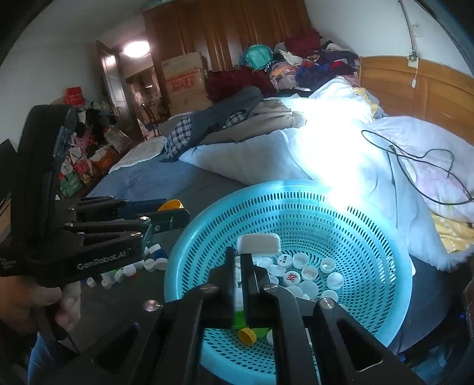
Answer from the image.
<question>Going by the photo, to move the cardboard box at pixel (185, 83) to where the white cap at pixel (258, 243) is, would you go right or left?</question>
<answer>right</answer>
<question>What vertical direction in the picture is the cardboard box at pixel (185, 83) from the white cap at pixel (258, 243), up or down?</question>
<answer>up</answer>
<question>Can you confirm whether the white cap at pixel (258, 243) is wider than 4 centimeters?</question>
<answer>no</answer>
